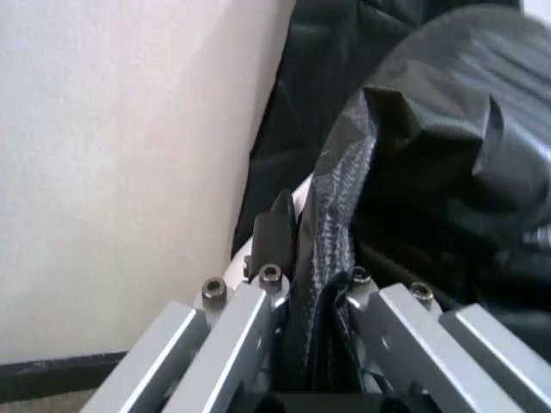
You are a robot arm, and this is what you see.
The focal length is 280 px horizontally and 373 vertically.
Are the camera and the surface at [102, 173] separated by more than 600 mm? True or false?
False
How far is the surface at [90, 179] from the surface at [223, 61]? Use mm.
160 mm
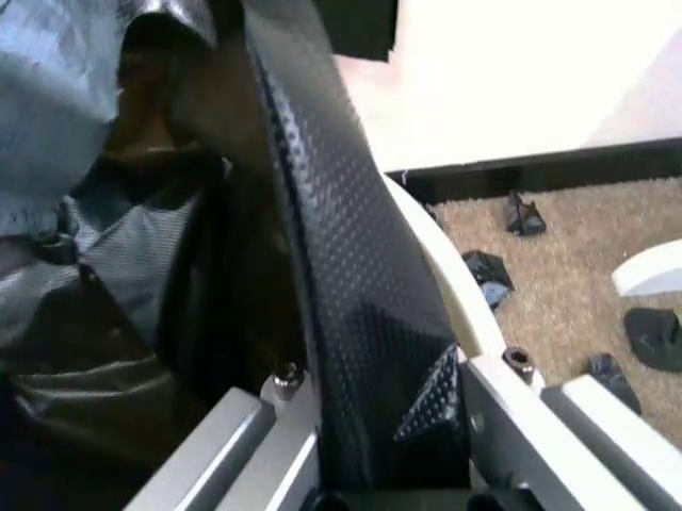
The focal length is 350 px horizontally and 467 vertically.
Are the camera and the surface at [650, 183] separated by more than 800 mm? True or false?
False
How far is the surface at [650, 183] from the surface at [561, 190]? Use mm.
120 mm
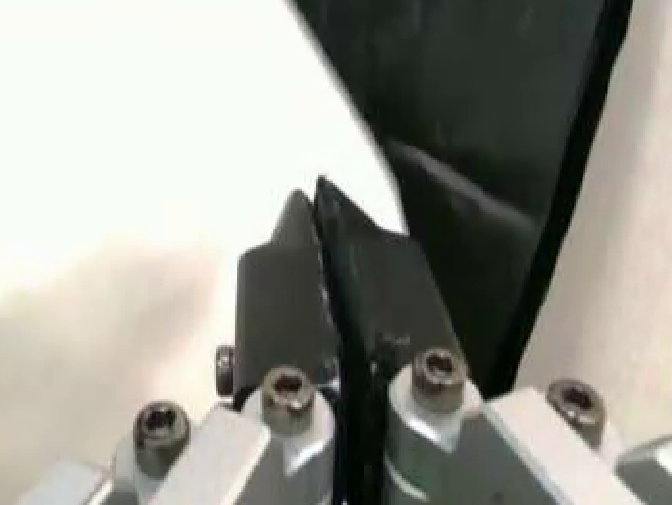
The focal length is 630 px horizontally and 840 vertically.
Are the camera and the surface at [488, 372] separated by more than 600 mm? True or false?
False
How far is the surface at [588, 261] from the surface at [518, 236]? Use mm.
54 mm
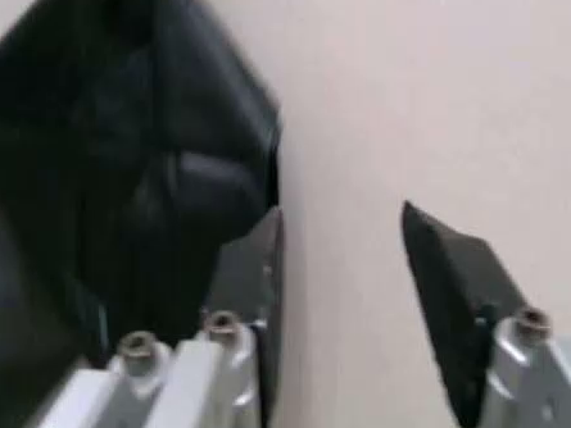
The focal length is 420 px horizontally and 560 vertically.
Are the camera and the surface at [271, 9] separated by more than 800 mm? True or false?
False
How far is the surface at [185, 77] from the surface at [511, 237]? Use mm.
238 mm
